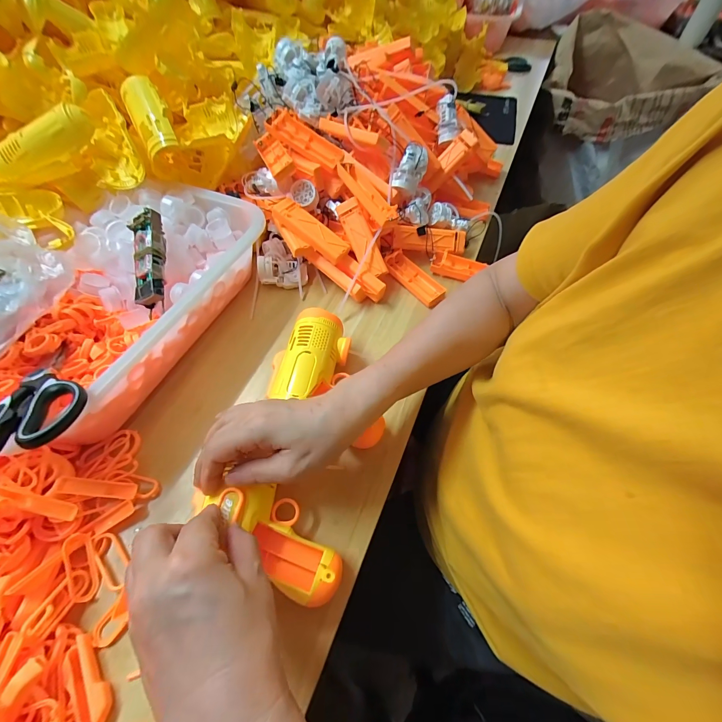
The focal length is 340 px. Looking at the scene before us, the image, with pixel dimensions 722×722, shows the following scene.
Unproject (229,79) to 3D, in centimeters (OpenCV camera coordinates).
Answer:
(-21.9, -46.9, 56.2)

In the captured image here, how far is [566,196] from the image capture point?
1.186 m

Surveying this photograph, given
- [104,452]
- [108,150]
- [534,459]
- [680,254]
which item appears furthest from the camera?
[108,150]

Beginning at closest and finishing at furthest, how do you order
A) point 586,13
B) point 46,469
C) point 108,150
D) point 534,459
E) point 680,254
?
point 680,254
point 534,459
point 46,469
point 108,150
point 586,13

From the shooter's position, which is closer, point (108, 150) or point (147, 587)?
point (147, 587)

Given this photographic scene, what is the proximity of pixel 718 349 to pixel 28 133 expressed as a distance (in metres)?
0.659

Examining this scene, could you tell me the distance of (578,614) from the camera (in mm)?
170

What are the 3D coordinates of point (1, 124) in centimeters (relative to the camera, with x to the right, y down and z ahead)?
(-48.3, -31.8, 45.3)

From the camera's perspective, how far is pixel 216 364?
42.7 cm

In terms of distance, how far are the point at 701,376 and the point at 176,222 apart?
534mm

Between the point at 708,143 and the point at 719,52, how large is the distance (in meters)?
1.378

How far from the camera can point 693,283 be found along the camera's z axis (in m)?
0.163

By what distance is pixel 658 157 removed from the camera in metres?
0.202

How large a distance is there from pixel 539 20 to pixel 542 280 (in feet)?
4.187

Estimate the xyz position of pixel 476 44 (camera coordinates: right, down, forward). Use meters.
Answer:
(0.296, -0.809, 0.861)

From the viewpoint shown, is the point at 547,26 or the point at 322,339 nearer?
the point at 322,339

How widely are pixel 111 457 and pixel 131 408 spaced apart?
0.053m

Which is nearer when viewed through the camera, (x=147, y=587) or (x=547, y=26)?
(x=147, y=587)

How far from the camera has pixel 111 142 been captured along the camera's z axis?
1.450ft

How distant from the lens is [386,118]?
1.551 ft

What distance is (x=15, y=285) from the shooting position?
1.146 ft

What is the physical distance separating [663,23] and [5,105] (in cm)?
164.4

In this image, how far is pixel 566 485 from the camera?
0.194 metres
